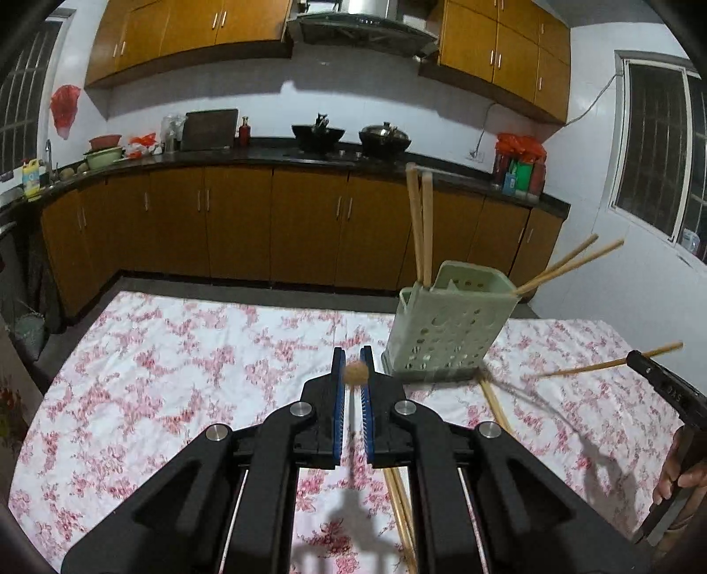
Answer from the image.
Operator: depth from camera for the floral-clothed counter @ (177, 353)
Measure in metres.
Robot: 0.30
Operator: depth from camera for the green perforated holder @ (451, 327)
Measure in metres.
Robot: 0.28
Operator: depth from camera for the spot at (359, 225)
Measure in metres.
Robot: 1.43
